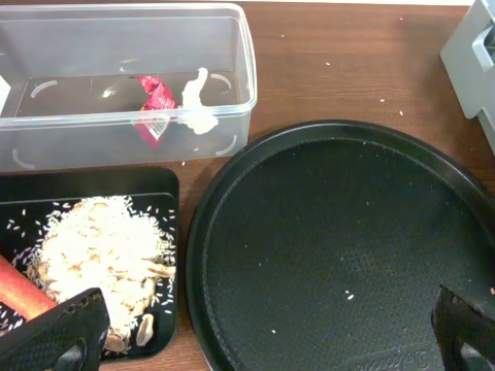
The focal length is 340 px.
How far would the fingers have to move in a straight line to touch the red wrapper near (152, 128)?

Estimated at 0.290 meters.

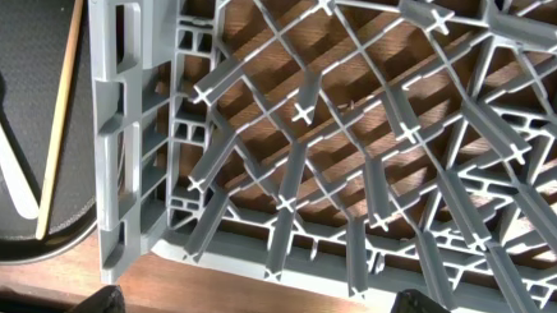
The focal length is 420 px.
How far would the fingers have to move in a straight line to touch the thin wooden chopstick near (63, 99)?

Estimated at 0.298 meters.

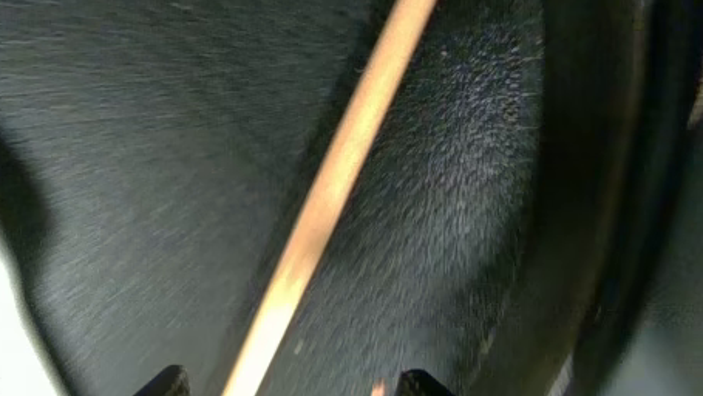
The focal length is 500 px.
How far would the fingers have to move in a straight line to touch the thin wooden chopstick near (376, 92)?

Estimated at 0.059 meters.

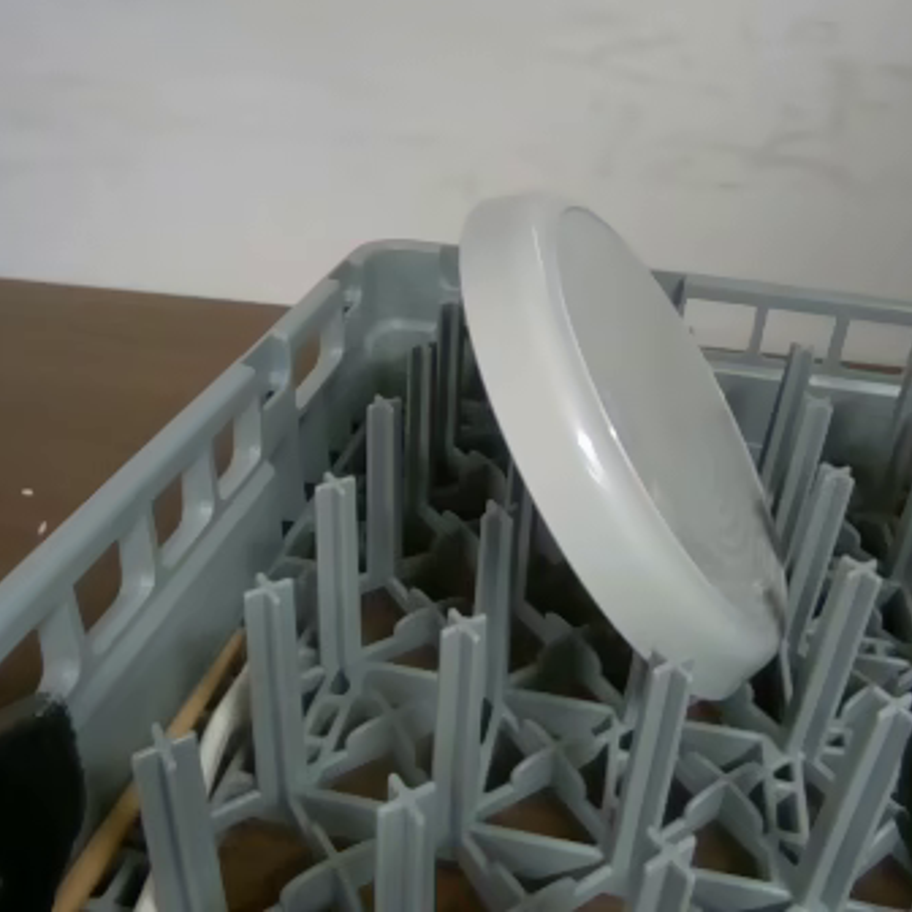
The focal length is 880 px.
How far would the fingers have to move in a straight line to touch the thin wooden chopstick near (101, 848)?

Estimated at 0.198 meters.

